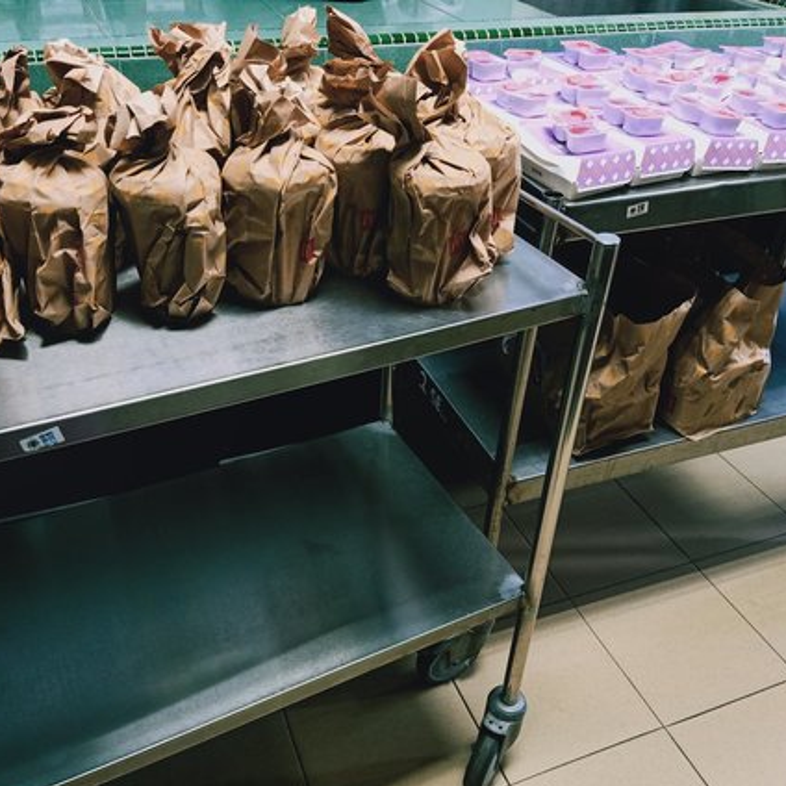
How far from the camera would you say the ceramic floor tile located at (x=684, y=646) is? I'd say 1.81 metres.
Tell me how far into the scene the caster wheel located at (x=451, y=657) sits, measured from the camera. The depth is 1.69 metres.
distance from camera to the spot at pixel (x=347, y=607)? Its depth is about 1.43 metres.
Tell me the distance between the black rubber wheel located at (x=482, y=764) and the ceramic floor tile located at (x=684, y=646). Estimated: 0.45 metres.
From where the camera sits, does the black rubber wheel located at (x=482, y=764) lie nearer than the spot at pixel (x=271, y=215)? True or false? False.
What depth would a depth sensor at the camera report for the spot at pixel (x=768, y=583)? It's about 1.94 metres away.
